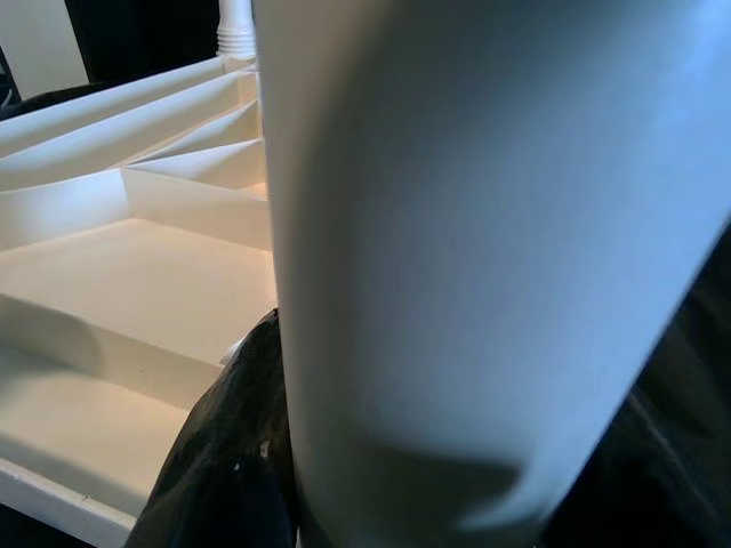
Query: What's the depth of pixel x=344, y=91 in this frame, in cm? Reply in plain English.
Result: In camera coordinates, pixel x=344, y=91 has a depth of 4.4 cm.
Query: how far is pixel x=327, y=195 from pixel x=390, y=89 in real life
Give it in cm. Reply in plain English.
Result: Pixel x=390, y=89 and pixel x=327, y=195 are 1.3 cm apart.
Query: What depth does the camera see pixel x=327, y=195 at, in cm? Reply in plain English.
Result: In camera coordinates, pixel x=327, y=195 has a depth of 4.9 cm.
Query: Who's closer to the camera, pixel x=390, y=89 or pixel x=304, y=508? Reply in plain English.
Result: Checking pixel x=390, y=89 against pixel x=304, y=508, the one with less depth is pixel x=390, y=89.
